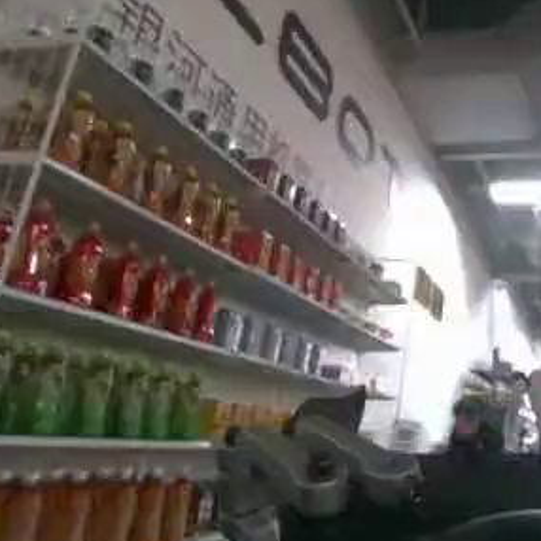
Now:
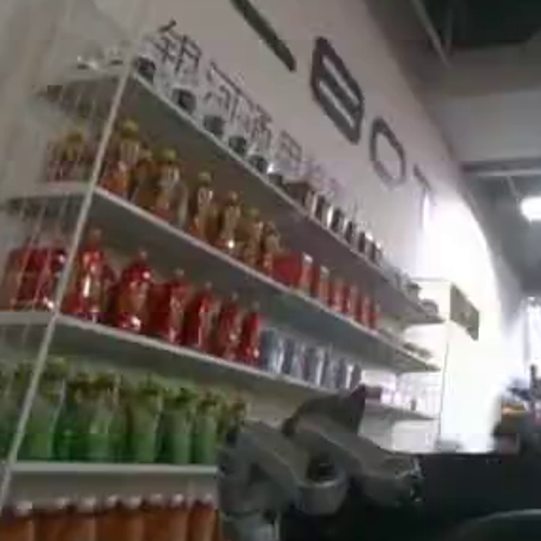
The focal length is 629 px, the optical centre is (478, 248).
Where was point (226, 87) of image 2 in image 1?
[188, 59]
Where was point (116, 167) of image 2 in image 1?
[68, 138]
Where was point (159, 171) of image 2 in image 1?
[114, 143]
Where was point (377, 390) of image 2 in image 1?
[336, 369]
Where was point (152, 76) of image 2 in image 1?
[108, 46]
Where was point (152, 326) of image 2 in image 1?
[103, 300]
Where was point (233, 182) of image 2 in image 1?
[192, 156]
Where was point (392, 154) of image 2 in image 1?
[360, 133]
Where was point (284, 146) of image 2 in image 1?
[248, 121]
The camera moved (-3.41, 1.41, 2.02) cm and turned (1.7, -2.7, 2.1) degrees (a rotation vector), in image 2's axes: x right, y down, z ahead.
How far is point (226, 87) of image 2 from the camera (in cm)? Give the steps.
In image 1: (188, 59)
Lens distortion: small
With the camera's turn undone = (188, 59) rotated by (-1.7, 2.7, -2.1) degrees = (219, 93)
Parallax in x = 219 − 226 = -7 px, too small to triangulate
Depth ≈ 256.6 cm
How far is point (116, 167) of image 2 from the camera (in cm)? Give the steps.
In image 1: (68, 138)
Lens distortion: too large to triangulate
Depth ≈ 164.1 cm
